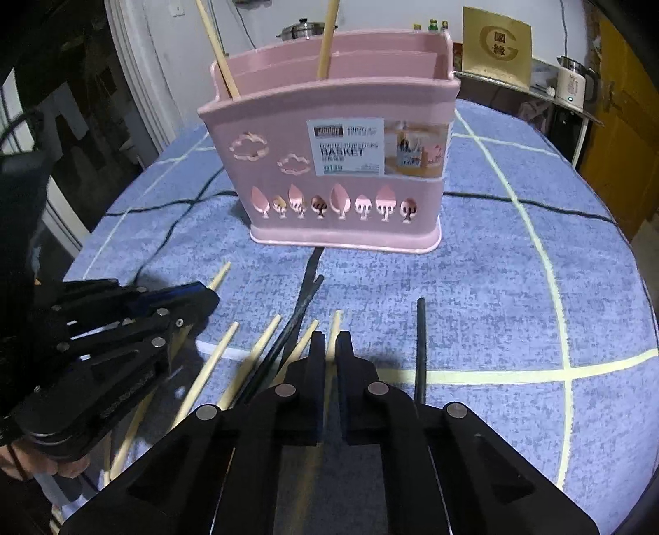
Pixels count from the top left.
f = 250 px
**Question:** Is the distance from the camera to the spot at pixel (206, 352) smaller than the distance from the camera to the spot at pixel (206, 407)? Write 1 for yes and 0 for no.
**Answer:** 0

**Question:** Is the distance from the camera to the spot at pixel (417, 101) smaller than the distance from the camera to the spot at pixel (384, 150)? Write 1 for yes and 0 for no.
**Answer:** 1

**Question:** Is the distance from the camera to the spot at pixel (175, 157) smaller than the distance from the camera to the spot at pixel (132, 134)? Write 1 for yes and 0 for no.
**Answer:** 1

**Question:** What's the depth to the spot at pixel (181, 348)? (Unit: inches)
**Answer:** 5.7

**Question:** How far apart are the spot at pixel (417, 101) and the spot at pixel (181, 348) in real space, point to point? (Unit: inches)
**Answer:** 7.7

